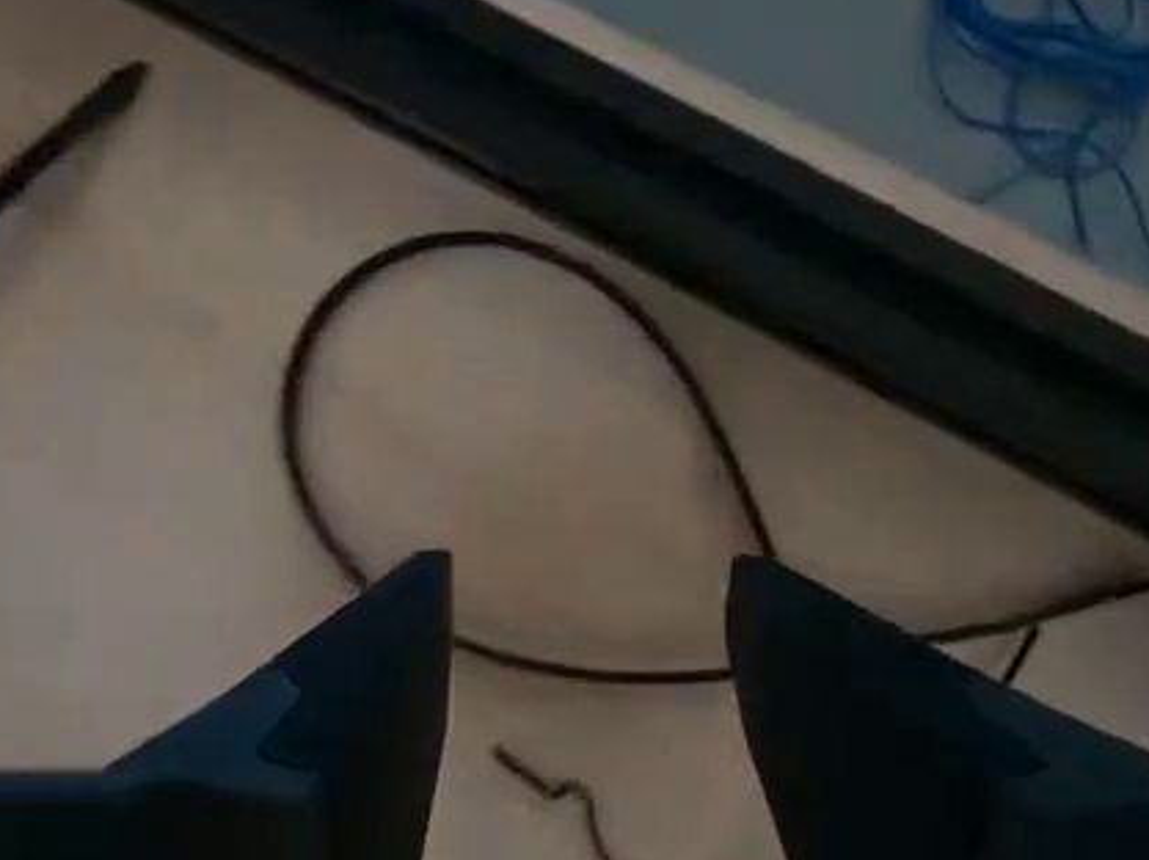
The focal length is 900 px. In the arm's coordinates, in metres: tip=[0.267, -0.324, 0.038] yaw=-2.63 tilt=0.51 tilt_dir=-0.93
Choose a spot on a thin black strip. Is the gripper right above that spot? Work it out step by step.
Thin black strip: pixel (92, 114)
Going straight down, the gripper lands at: (592, 587)
Offset right in the picture: about -0.091 m
Offset up in the picture: about 0.087 m
Picture right, in the arm's axes = (cos(yaw), sin(yaw)) = (cos(-2.63), sin(-2.63)) = (-0.872, -0.490)
Picture up, in the arm's axes = (-sin(yaw), cos(yaw)) = (0.490, -0.872)
Move = offset right * picture right + offset up * picture up = -0.091 * (-0.872, -0.490) + 0.087 * (0.490, -0.872) = (0.122, -0.031) m
Target = tip + move = (0.267, -0.324) + (0.122, -0.031) = (0.389, -0.355) m
Length of the move = sqrt(0.122^2 + (-0.031)^2) = 0.126 m
Lined up (within 0.02 m)? 0.126 >= 0.02, so no
